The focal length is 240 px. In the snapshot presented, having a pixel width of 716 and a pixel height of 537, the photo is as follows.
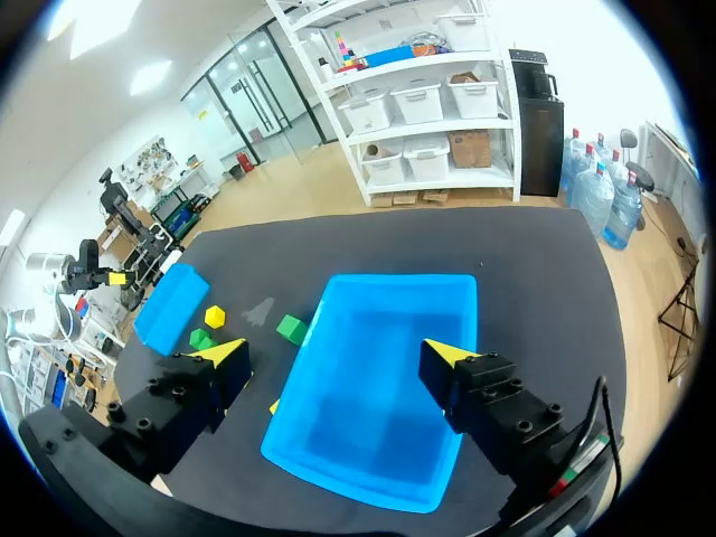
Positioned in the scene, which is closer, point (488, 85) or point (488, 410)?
point (488, 410)

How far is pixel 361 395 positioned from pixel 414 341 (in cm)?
8.9

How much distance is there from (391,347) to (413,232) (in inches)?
8.14

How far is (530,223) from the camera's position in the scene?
296 millimetres

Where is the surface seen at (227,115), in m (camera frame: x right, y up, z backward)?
(-2.157, 2.705, -3.391)

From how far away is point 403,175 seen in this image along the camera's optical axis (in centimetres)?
148.3

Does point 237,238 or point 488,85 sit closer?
point 237,238

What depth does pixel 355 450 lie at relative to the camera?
196 millimetres

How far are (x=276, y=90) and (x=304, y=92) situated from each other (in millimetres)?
474

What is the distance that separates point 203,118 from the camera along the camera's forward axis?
139.93 inches

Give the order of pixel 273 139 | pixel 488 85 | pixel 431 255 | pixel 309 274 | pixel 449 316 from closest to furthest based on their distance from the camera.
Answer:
pixel 449 316 < pixel 431 255 < pixel 309 274 < pixel 488 85 < pixel 273 139

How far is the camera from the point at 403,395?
0.223 meters

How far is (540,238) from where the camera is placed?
0.271 meters

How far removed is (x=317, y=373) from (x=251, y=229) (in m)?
0.520

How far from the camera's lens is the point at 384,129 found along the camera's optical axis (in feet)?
4.172

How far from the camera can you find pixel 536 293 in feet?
0.752

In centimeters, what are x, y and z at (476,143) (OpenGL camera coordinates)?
(83.4, 74.4, -119.1)

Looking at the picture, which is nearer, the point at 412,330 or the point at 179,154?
the point at 412,330

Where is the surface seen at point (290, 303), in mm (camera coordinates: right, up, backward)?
(-92, -73, -394)

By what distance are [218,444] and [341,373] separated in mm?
244

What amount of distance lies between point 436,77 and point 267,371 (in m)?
1.822

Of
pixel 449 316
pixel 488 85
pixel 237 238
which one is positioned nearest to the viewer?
pixel 449 316

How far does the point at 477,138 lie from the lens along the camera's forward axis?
1156 mm
